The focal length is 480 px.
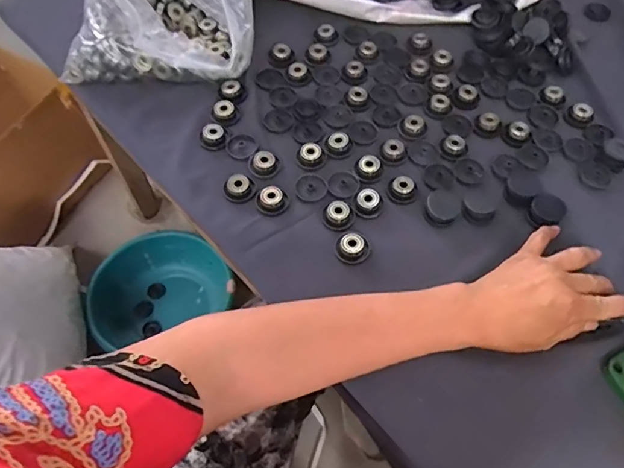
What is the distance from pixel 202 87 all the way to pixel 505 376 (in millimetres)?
448

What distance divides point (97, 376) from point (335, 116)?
0.390 m

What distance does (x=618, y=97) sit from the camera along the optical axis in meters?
0.576

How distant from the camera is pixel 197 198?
0.501 meters

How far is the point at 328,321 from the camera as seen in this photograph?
0.349 meters

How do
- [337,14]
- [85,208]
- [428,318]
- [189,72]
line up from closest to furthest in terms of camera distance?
[428,318] < [189,72] < [337,14] < [85,208]

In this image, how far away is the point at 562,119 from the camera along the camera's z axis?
56.0 cm

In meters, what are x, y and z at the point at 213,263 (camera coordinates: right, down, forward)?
(-0.196, 0.061, 0.964)

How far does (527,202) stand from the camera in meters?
0.494

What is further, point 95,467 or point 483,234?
point 483,234

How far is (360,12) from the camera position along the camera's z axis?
2.059ft

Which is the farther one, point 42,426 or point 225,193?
point 225,193

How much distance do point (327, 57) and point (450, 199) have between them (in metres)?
0.258

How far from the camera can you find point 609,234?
19.12 inches

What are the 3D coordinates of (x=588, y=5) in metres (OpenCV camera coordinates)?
(0.385, -0.316, 0.675)

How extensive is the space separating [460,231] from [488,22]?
321mm

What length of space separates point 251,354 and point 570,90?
19.92 inches

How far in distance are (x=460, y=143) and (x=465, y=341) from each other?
237 mm

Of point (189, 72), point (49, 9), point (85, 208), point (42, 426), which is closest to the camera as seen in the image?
point (42, 426)

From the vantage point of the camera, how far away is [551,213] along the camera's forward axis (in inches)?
18.92

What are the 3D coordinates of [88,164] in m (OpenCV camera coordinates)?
(-0.471, -0.144, 1.034)

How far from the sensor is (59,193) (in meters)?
1.016

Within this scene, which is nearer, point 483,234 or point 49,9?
point 483,234
